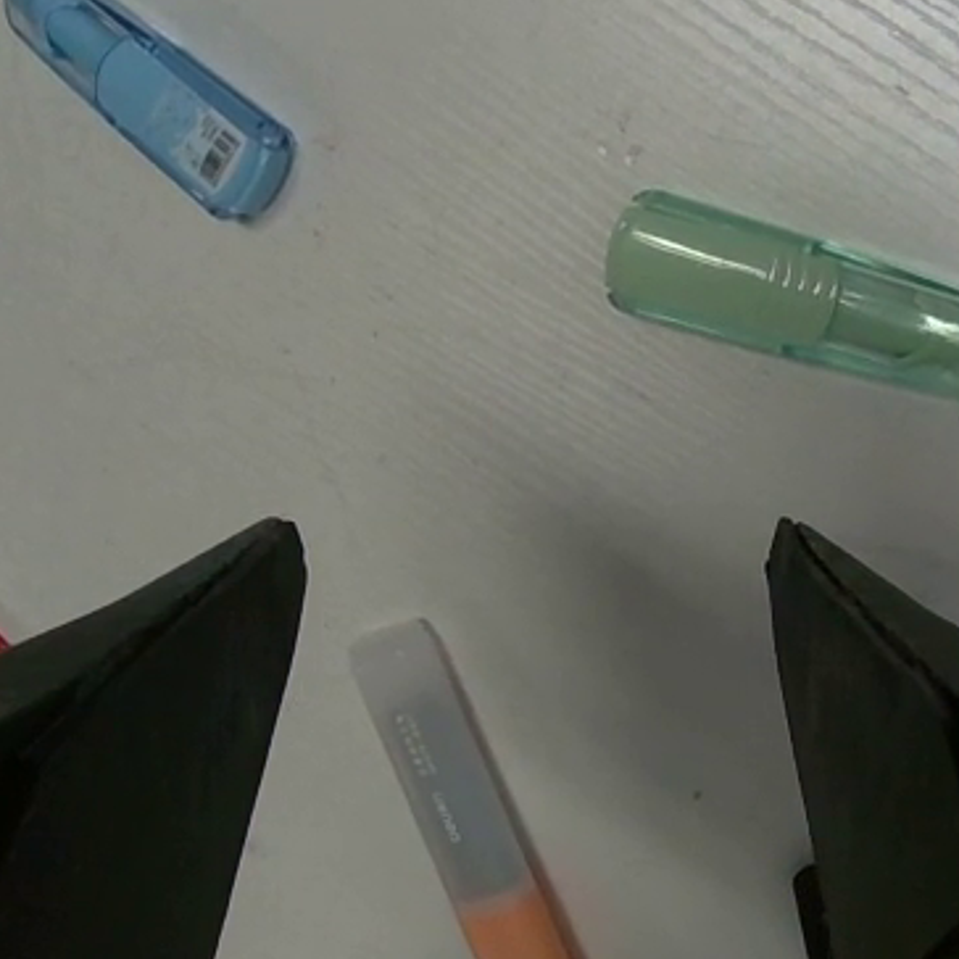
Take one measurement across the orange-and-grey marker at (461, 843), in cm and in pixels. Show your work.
Real size ≈ 2.2 cm
Endpoints: (432, 856), (512, 822)
Size in pixels = √((512 - 432)² + (856 - 822)²) = 87 px
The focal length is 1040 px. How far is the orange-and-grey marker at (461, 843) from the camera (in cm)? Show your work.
Depth = focal length × real size / size in pixels = 1040 × 2.2 / 87 = 26.3 cm
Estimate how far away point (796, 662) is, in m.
0.134
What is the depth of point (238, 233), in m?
0.261
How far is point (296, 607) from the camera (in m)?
0.148
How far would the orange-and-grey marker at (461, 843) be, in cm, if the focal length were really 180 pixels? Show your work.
Depth = focal length × real size / size in pixels = 180 × 2.2 / 87 = 4.6 cm
